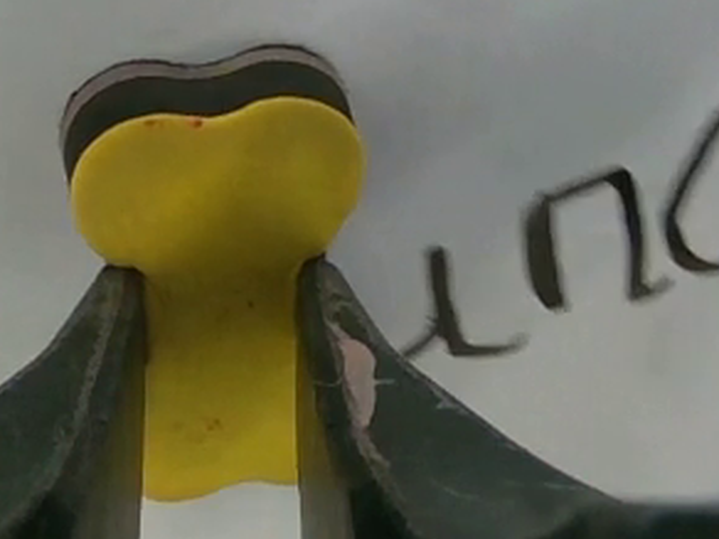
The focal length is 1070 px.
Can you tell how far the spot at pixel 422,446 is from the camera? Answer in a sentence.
Relative to the camera, the spot at pixel 422,446 sits at a depth of 88 mm.
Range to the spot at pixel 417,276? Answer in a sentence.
Looking through the camera, the spot at pixel 417,276 is about 173 mm away.
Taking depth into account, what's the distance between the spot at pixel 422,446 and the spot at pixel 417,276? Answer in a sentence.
The distance separating the spot at pixel 422,446 and the spot at pixel 417,276 is roughly 86 mm.
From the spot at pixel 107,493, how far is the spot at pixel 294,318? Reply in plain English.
Straight-line distance, the spot at pixel 107,493 to the spot at pixel 294,318: 50 mm.
